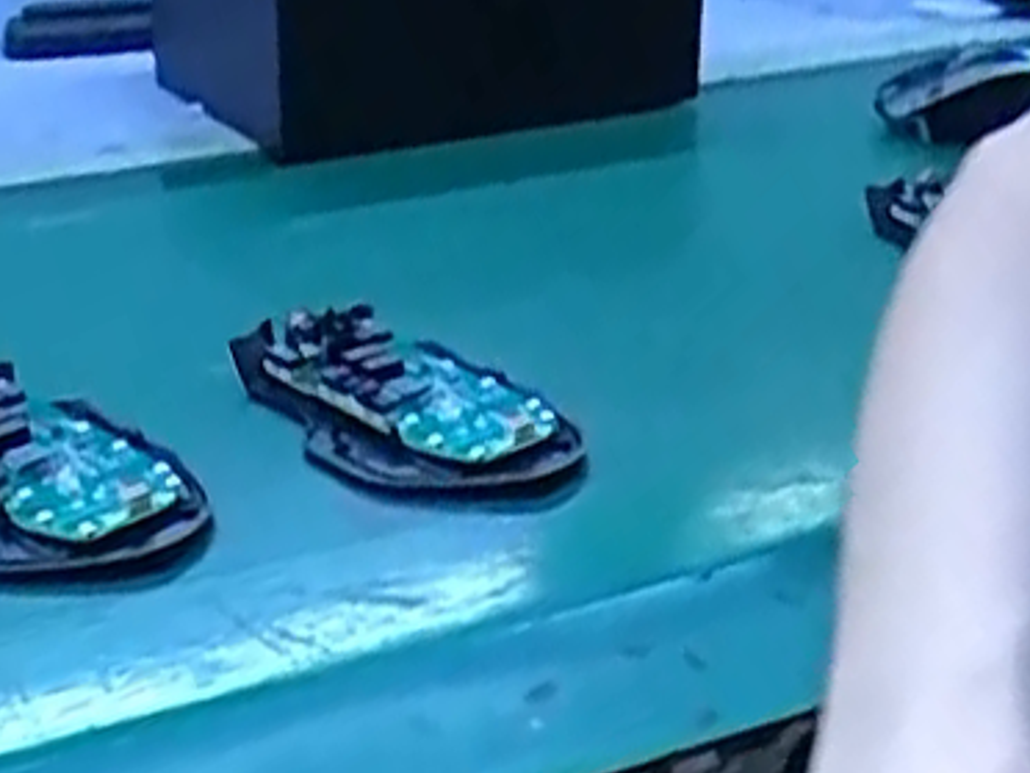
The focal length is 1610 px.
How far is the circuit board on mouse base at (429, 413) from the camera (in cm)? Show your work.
Opposite edges: (242, 335), (554, 492)
Real span: about 10.1 cm
Apparent span = sqrt((554 - 242)^2 + (492 - 335)^2) = 349 px
Depth = focal length * real span / apparent span = 1610 * 10.1 / 349 = 46.6 cm
